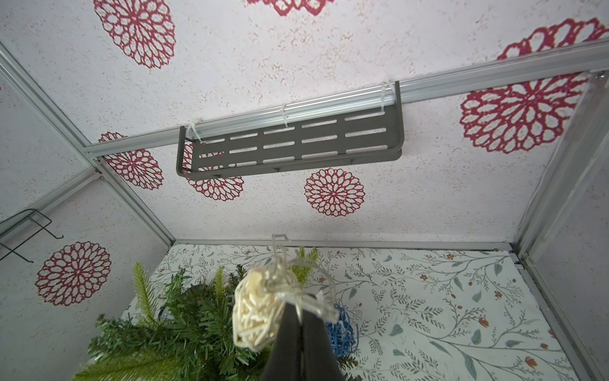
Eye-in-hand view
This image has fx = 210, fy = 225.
- the spot at pixel (363,23) distance from viewpoint (mm): 356
- more distant: the spot at pixel (207,93) or the spot at pixel (295,296): spot at pixel (207,93)
- the spot at pixel (540,358) camera distance (mm): 383
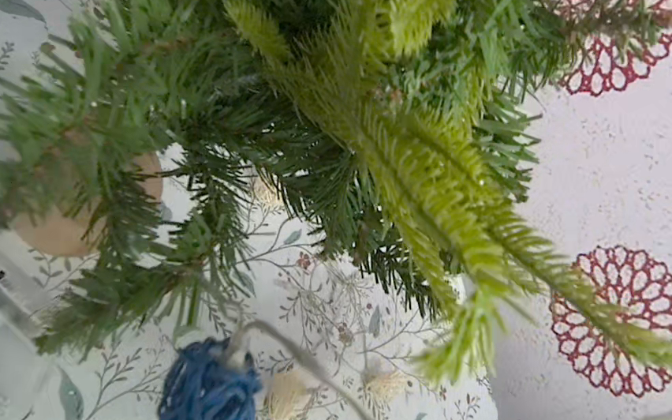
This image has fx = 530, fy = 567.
- the spot at pixel (166,8) distance from viewpoint (mm): 176
- more distant: the spot at pixel (91,380) or the spot at pixel (266,89): spot at pixel (91,380)
- the spot at pixel (263,146) camera distance (mm): 266
